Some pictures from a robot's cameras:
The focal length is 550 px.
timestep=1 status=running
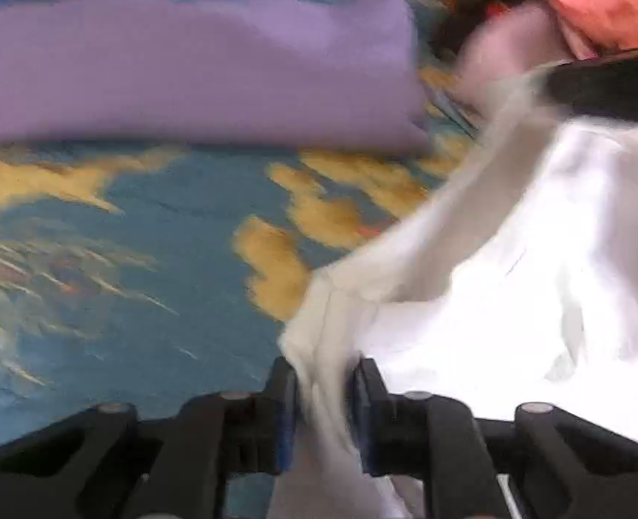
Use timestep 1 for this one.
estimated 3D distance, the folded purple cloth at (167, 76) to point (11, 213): 14.2 cm
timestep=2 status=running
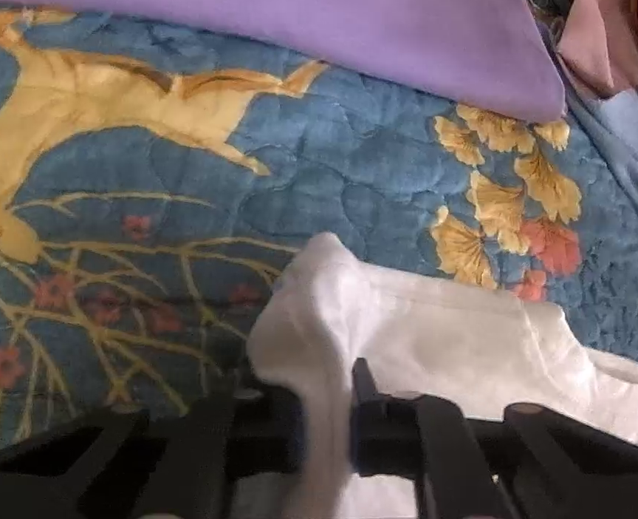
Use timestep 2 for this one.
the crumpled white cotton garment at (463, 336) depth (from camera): 17.6 cm
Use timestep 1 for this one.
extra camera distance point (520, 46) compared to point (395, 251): 25.1 cm
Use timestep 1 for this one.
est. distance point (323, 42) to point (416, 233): 29.8 cm
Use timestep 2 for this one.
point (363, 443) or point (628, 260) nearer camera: point (363, 443)
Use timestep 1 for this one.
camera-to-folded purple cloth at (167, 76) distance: 34.6 cm
